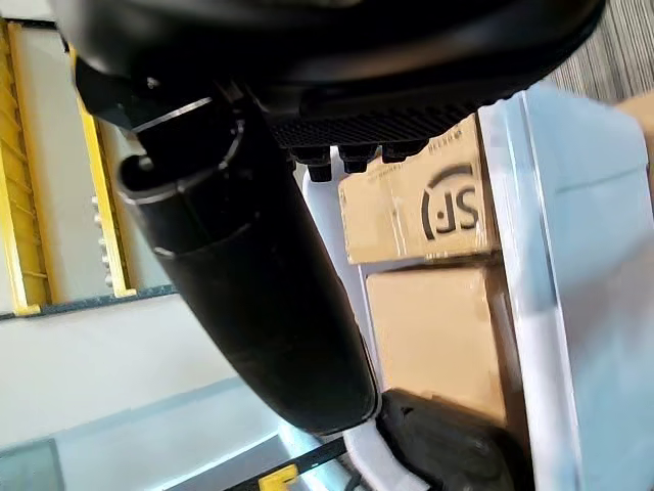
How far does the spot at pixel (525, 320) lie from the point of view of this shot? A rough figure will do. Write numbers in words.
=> Twenty-four centimetres
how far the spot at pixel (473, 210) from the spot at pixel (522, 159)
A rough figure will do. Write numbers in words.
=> Nine centimetres
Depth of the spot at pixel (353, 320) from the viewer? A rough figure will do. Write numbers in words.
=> Eight centimetres
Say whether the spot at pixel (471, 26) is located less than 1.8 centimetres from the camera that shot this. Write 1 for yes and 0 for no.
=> 0
